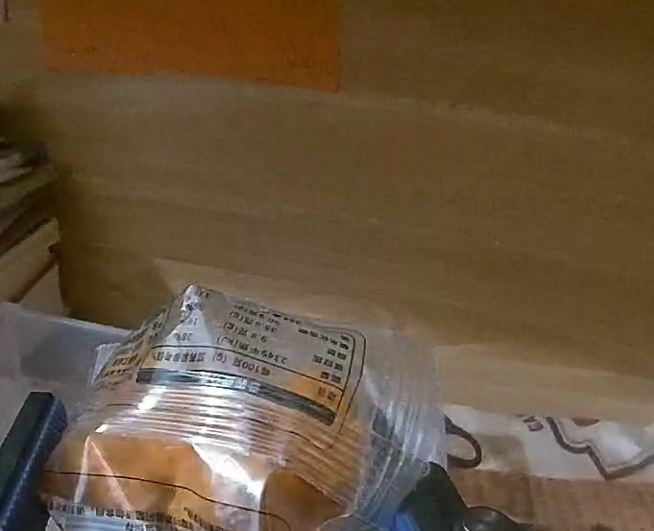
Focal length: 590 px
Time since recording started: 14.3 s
> Estimate depth: the spot at (564, 469). Answer in centimeters. Format: JSON
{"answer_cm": 36.6}
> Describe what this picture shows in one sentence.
A clear plastic package of brownish-orange food with printed labelling sits in front of a wooden panel that has an orange patch near the top.
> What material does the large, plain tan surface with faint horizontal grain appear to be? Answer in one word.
Wood
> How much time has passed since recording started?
14.3 s
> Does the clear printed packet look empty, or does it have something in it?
It has something in it
> Can you see whether the spot at (120, 84) or the spot at (426, 497) is farther from the camera? Format: JSON
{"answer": "spot at (120, 84)"}
> I need to know which of the spot at (569, 111) and the snack bag at (244, 493) is farther from the camera. Format: JSON
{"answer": "spot at (569, 111)"}
